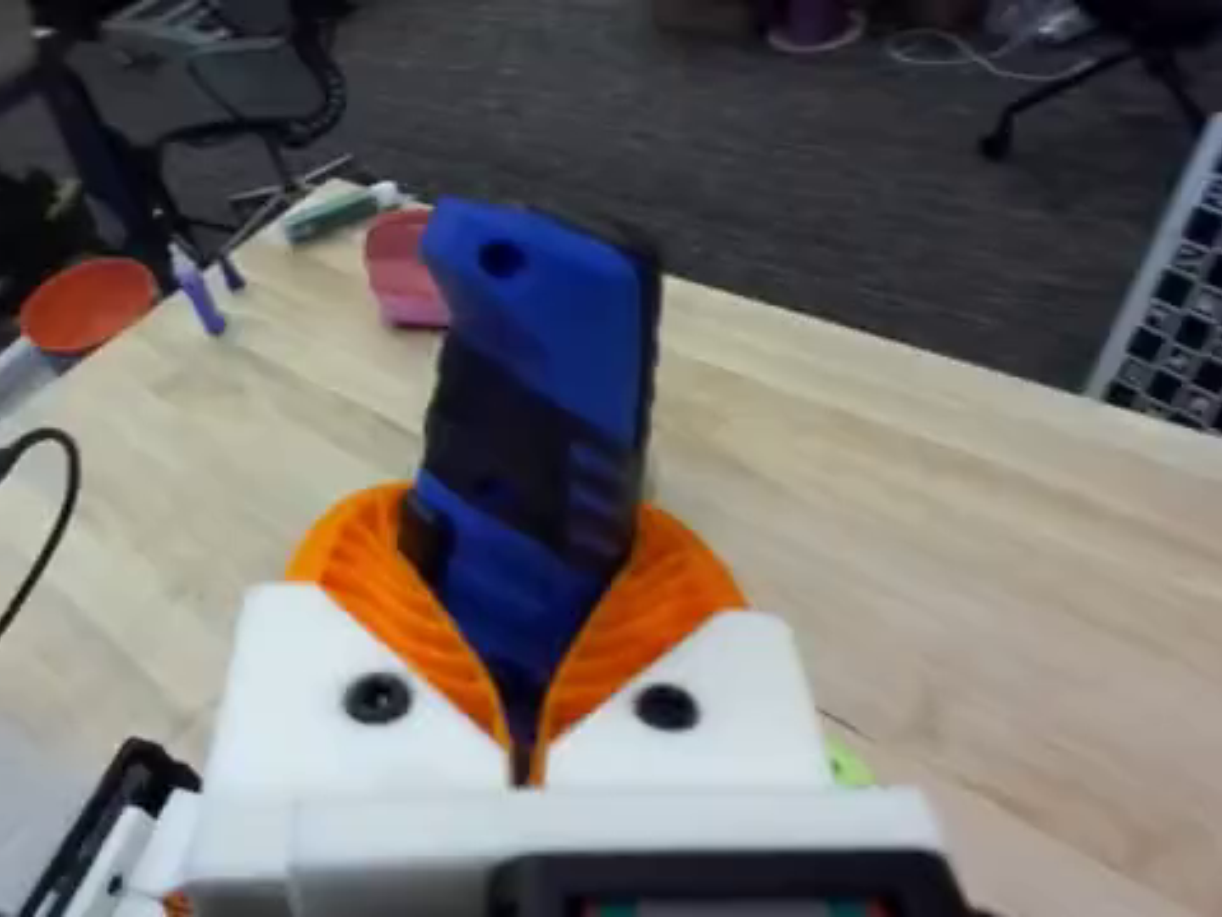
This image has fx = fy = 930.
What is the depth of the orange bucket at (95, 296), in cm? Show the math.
Physical span ≈ 14.5 cm
Edge pixels: (33, 340), (143, 266)
Span in the image = √((143 - 33)² + (340 - 266)²) = 133 px
Distance from the camera = focal length × physical span / span in the image = 930 × 14.5 / 133 = 101.4 cm
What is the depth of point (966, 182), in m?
2.43
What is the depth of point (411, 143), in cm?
314.9
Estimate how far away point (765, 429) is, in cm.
71.0
